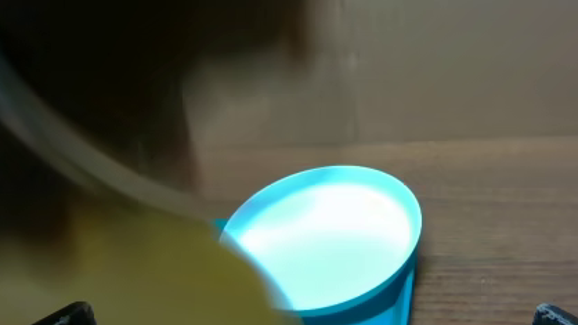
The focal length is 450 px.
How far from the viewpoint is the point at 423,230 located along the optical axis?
427 mm

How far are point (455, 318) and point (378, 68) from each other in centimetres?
36.6

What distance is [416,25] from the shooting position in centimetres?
55.6

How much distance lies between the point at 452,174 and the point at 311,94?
234mm

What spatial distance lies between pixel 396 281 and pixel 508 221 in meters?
0.138

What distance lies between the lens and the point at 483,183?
48.2 cm

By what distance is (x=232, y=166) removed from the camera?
0.658 metres

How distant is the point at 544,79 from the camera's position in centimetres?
53.1

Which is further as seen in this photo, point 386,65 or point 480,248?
point 386,65

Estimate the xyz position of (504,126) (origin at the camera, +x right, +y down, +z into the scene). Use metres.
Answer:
(0.281, -0.047, 0.570)

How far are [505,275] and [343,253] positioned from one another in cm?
13.4

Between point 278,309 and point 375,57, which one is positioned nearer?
point 278,309

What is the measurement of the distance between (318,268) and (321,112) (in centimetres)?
31.3

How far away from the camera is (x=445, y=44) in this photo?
1.816 ft

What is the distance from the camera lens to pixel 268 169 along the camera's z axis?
624 mm

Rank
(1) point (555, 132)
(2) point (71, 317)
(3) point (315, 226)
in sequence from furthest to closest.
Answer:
(1) point (555, 132) > (3) point (315, 226) > (2) point (71, 317)

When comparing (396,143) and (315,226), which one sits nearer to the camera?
(315,226)

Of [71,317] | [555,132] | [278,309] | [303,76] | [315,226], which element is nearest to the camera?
[71,317]

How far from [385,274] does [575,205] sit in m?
0.210

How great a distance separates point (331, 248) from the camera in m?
0.408

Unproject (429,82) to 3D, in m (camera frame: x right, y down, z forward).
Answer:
(0.185, -0.105, 0.581)

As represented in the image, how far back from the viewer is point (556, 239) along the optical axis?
14.79 inches

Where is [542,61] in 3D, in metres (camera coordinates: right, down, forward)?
(0.305, -0.121, 0.522)
